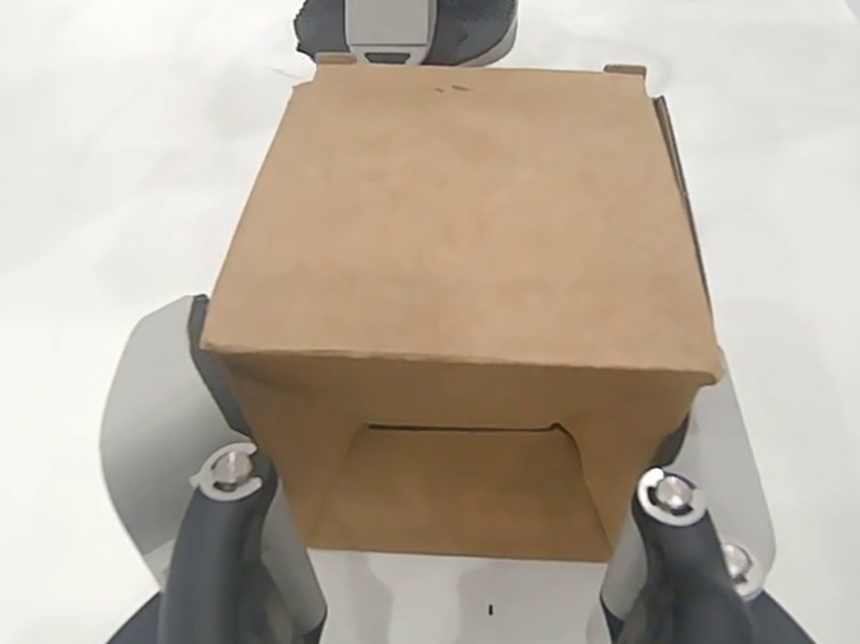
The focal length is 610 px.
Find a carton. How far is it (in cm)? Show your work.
Position in the image: (462, 259)
Opposite edges: (209, 308), (713, 317)
Span in the image = sqrt((713 - 209)^2 + (317 - 308)^2) = 504 px
Real span ≈ 7.9 cm
Depth = focal length * real span / span in the image = 610 * 7.9 / 504 = 9.6 cm
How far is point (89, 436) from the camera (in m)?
0.17
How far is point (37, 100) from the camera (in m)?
0.28
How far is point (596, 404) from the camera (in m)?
0.10
